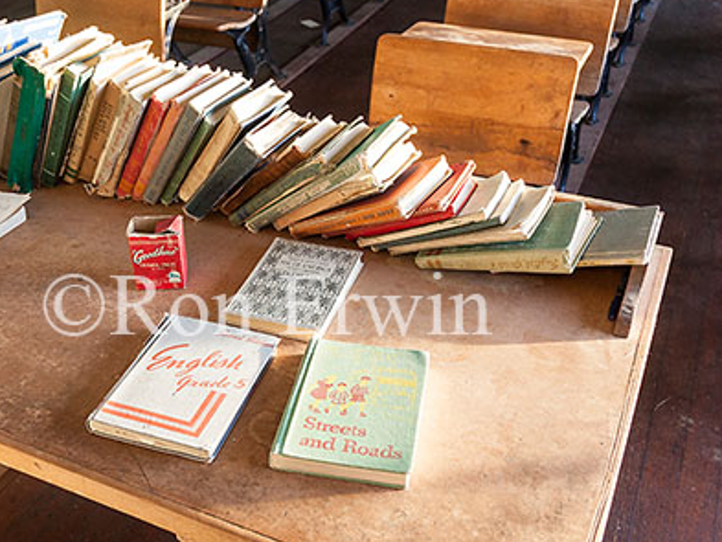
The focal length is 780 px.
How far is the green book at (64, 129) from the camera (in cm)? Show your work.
Edges: (80, 61), (43, 186)
True size ≈ 25.7 cm
Size in the image = √((80 - 43)² + (186 - 61)²) = 130 px
Distance from the camera = focal length × true size / size in the image = 780 × 25.7 / 130 = 154.2 cm
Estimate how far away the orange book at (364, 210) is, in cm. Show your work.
Edges: (293, 235), (446, 159)
True size ≈ 29.5 cm
Size in the image = √((446 - 293)² + (235 - 159)²) = 171 px
Distance from the camera = focal length × true size / size in the image = 780 × 29.5 / 171 = 134.6 cm
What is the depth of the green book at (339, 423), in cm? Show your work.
Edges: (285, 405), (419, 426)
True size ≈ 17.7 cm
Size in the image = √((419 - 285)² + (426 - 405)²) = 136 px
Distance from the camera = focal length × true size / size in the image = 780 × 17.7 / 136 = 101.5 cm
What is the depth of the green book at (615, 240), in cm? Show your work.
Edges: (577, 266), (662, 211)
True size ≈ 16.6 cm
Size in the image = √((662 - 577)² + (266 - 211)²) = 101 px
Distance from the camera = focal length × true size / size in the image = 780 × 16.6 / 101 = 128.2 cm
